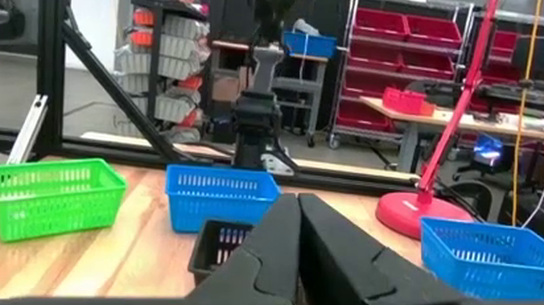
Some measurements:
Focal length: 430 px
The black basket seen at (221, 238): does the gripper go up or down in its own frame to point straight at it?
down
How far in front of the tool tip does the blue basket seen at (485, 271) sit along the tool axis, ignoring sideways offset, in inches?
~10.9 inches
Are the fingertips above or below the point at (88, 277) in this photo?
above
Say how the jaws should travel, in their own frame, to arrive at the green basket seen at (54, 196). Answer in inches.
9.2 inches to the left, 6.7 inches down, 12.6 inches forward
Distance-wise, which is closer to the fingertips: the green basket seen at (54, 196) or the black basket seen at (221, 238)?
the black basket
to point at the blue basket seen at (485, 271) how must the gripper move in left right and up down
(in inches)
9.2 inches to the right, 9.3 inches down
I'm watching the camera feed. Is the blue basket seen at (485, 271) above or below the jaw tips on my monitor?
below
